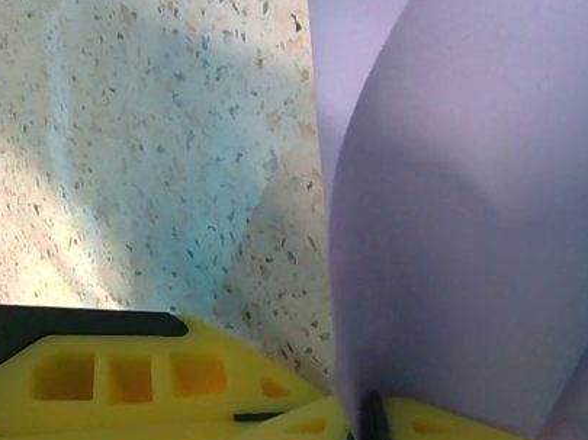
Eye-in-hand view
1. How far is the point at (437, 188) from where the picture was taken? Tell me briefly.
In camera coordinates, the point at (437, 188) has a depth of 8.7 cm.
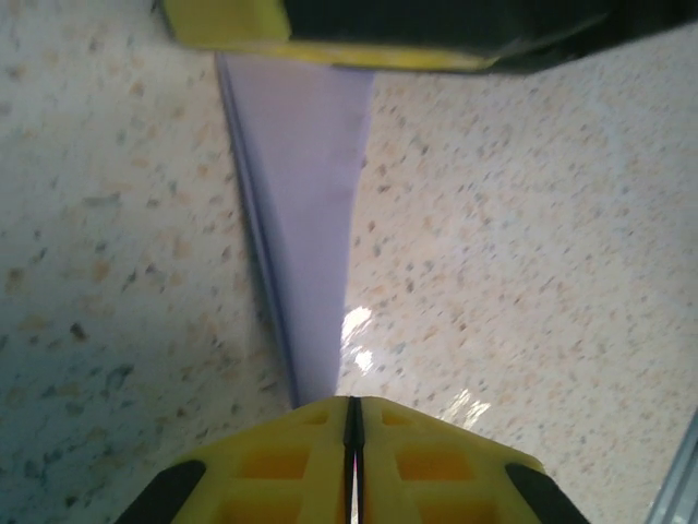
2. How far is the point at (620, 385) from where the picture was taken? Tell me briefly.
In camera coordinates, the point at (620, 385) has a depth of 20.3 cm.
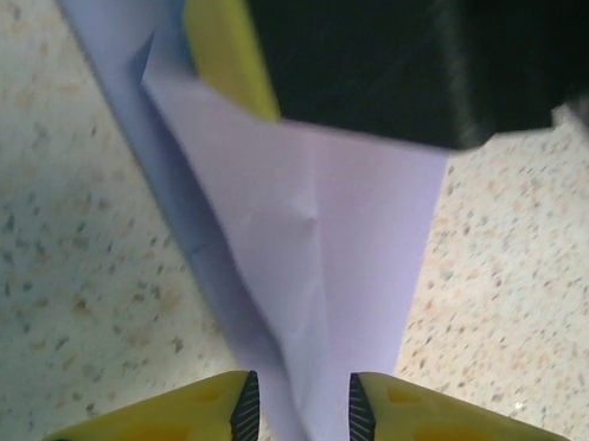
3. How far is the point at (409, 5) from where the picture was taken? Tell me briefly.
In camera coordinates, the point at (409, 5) has a depth of 6.7 cm.
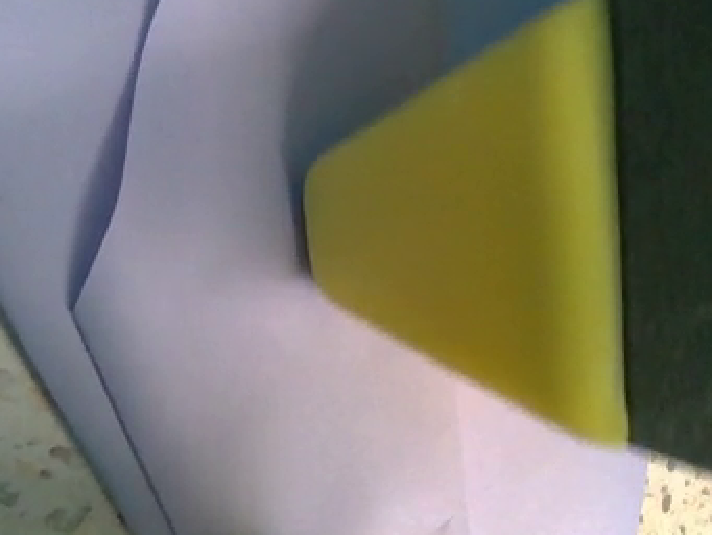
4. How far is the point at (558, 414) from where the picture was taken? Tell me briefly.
In camera coordinates, the point at (558, 414) has a depth of 6.7 cm.
